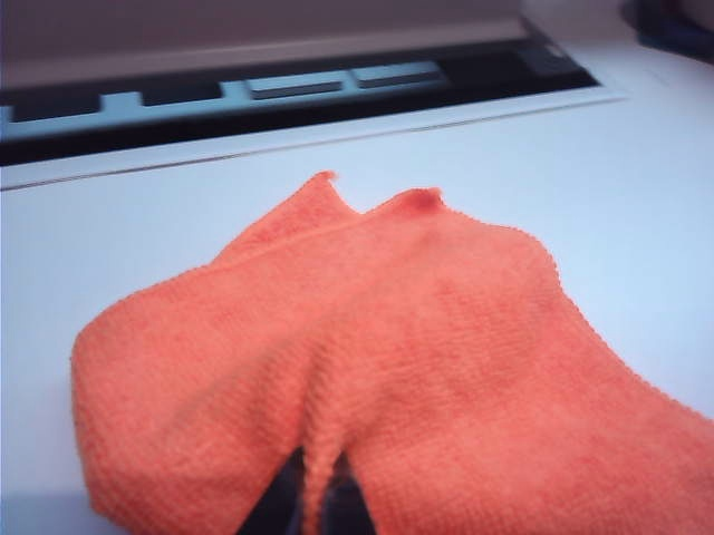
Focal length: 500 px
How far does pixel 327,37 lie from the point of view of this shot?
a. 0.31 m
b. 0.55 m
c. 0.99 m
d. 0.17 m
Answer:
a.
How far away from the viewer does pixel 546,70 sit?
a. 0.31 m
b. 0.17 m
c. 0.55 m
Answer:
a.
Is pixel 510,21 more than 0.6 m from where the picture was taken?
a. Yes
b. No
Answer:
b.
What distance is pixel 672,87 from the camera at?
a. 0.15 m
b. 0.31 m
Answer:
b.
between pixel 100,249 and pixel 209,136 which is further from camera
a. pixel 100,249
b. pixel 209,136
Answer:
b.
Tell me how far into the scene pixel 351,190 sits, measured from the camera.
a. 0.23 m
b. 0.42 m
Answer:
a.
